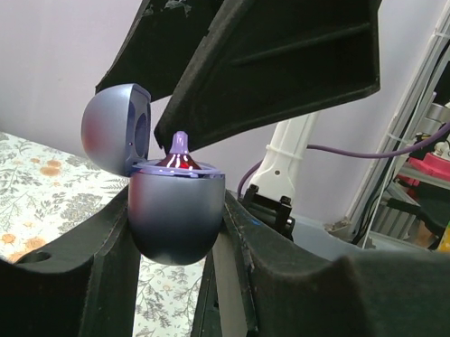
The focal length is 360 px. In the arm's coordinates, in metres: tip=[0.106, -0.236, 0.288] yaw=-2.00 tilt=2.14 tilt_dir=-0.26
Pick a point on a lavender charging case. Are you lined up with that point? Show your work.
Lavender charging case: at (174, 203)
Spot straight below the gripper: below the image
Offset right in the image ≈ -0.005 m
Offset up in the image ≈ -0.058 m, ignoring height (the point only appears above the landing spot because of the viewpoint)
Image right, in the arm's axes = (cos(yaw), sin(yaw)) = (cos(-2.00), sin(-2.00)) = (-0.416, -0.909)
Image up, in the arm's axes = (-sin(yaw), cos(yaw)) = (0.909, -0.416)
Move = offset right × image right + offset up × image up = -0.005 × (-0.416, -0.909) + (-0.058) × (0.909, -0.416) = (-0.051, 0.029) m
Goal = tip + move = (0.106, -0.236) + (-0.051, 0.029) = (0.055, -0.207) m
Distance to move = √((-0.051)² + 0.029²) = 0.059 m
Lined up (within 0.02 m)? 0.059 ≥ 0.02, so no
